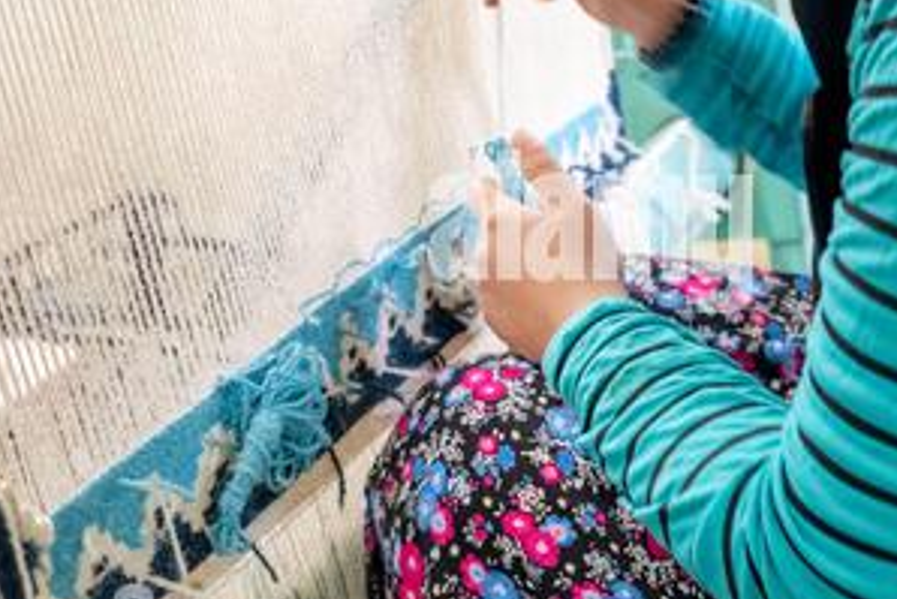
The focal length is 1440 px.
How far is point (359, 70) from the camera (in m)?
1.150
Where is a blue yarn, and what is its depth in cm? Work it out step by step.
Position in the image: (272, 437)
Opposite edges: (224, 555), (311, 350)
Size in the image = √((311 − 224)² + (555 − 350)²) = 223 px
Physical size ≈ 17.0 cm
Distance = focal length × physical size ÷ size in the image = 1440 × 17.0 ÷ 223 = 109.8 cm
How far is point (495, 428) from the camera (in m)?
1.138
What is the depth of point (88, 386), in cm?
95.2
